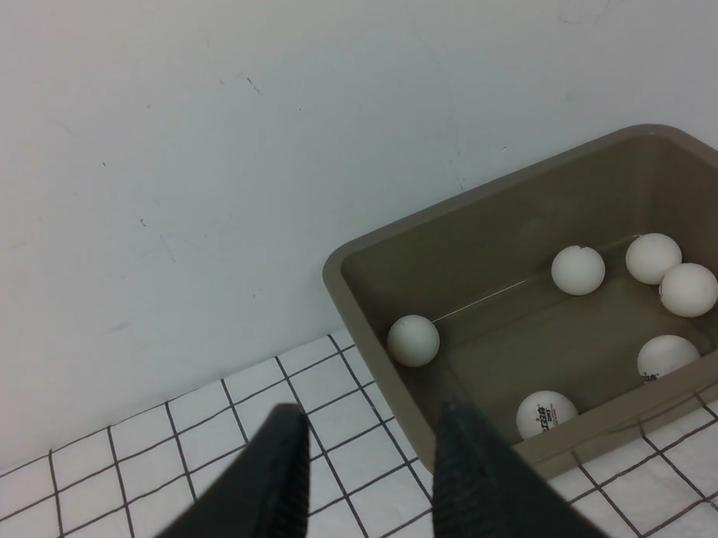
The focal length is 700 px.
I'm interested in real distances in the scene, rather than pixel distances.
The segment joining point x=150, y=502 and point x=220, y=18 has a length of 33.6 cm.
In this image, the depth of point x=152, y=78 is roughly 42.4 cm.
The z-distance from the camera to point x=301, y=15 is 43.2 cm.
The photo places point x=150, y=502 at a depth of 50.4 cm.
